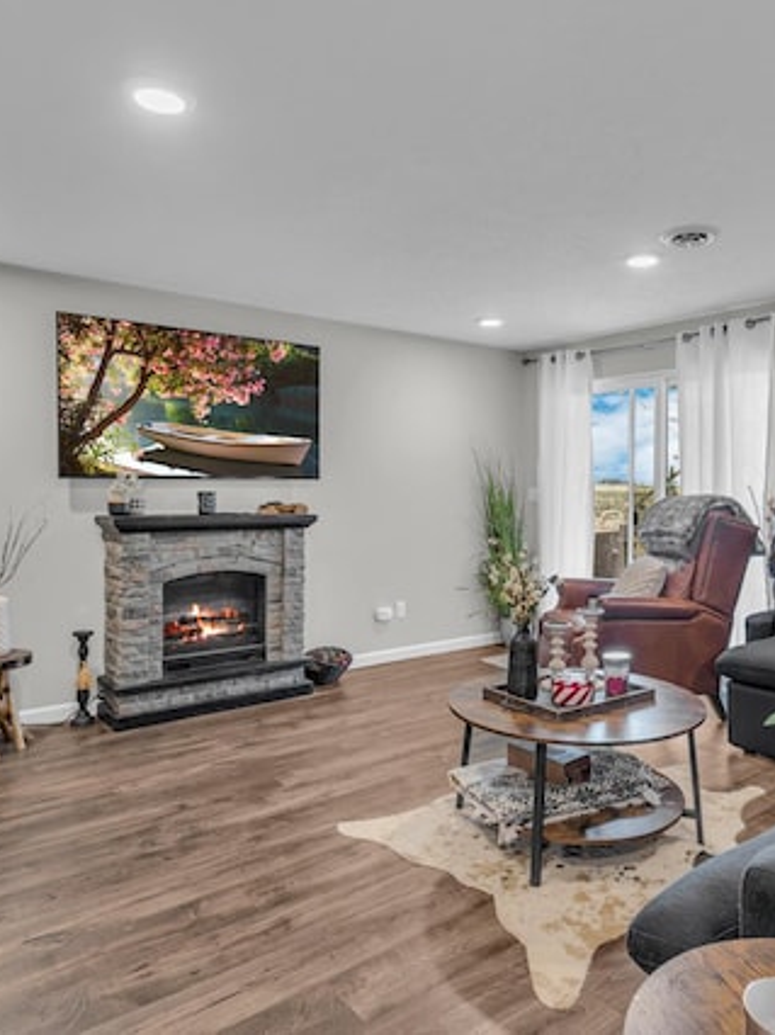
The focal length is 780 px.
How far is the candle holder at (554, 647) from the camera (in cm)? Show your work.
Endpoints: (553, 619), (551, 675)
Physical size ≈ 21.9 cm
Size in pixels = √((553 - 551)² + (675 - 619)²) = 56 px
Depth = focal length · physical size / size in pixels = 780 · 21.9 / 56 = 305.0 cm
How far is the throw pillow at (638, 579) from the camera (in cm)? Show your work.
Endpoints: (607, 596), (669, 564)
Physical size ≈ 42.8 cm
Size in pixels = √((669 - 607)² + (596 - 564)²) = 70 px
Depth = focal length · physical size / size in pixels = 780 · 42.8 / 70 = 476.9 cm
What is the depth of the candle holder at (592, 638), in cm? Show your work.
Endpoints: (592, 599), (590, 677)
Physical size ≈ 31.2 cm
Size in pixels = √((592 - 590)² + (677 - 599)²) = 78 px
Depth = focal length · physical size / size in pixels = 780 · 31.2 / 78 = 312.0 cm
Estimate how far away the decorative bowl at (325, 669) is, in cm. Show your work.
Endpoints: (304, 664), (351, 664)
Physical size ≈ 31.1 cm
Size in pixels = 351 - 304 = 47 px
Depth = focal length · physical size / size in pixels = 780 · 31.1 / 47 = 516.1 cm
